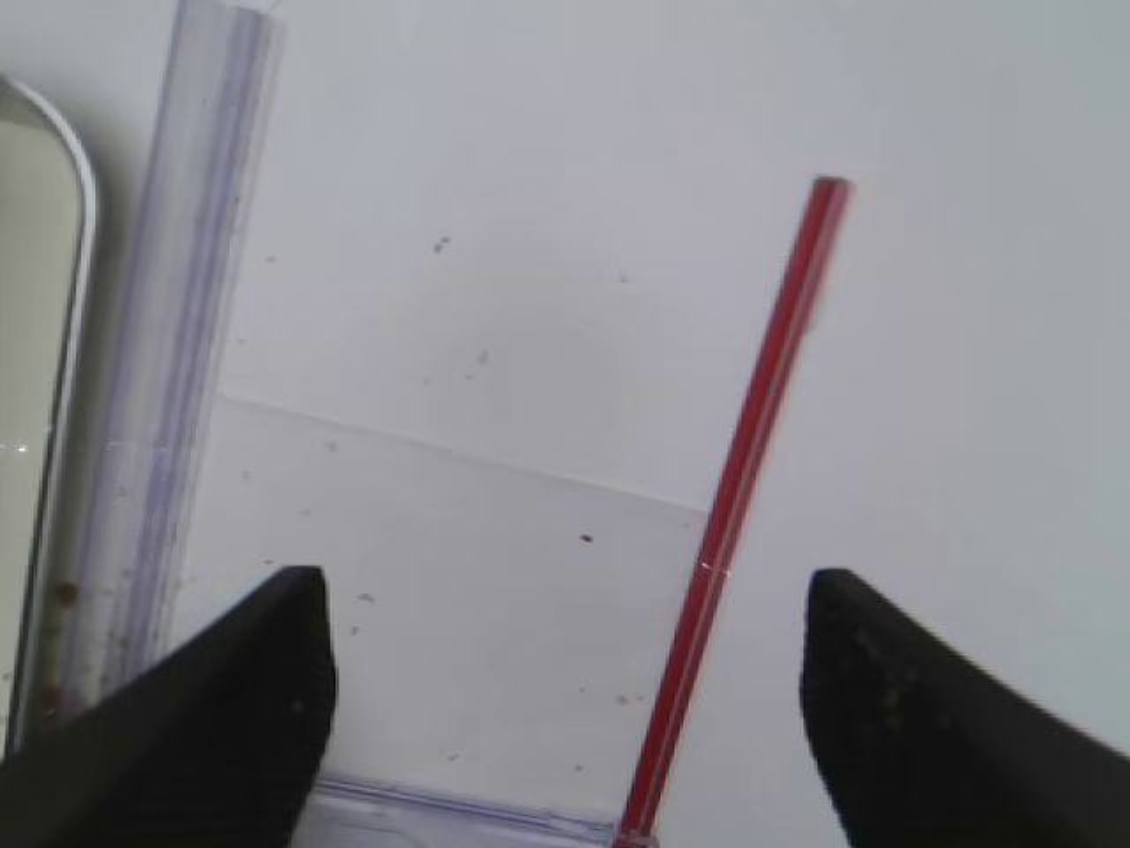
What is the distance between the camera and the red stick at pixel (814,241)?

24.7 centimetres.

